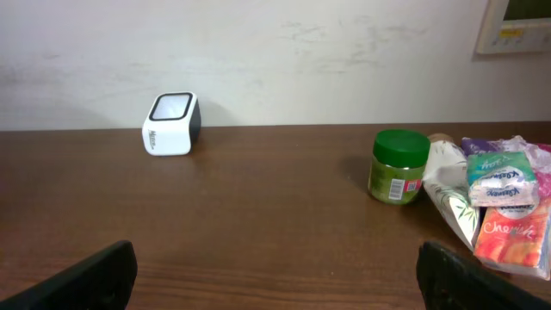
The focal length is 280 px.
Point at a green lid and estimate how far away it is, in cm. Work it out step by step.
Pixel: (402, 145)
Edges: (375, 144), (428, 153)
Size in pixels = √((428 − 375)² + (153 − 144)²) = 54 px
Physical size ≈ 6.1 cm
Distance from the camera = focal length × physical size / size in pixels = 280 × 6.1 / 54 = 31.6 cm
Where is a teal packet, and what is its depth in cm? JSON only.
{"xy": [504, 186], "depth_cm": 27.0}
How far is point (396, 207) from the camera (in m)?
0.363
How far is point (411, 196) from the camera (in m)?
0.356
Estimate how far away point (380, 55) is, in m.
0.538
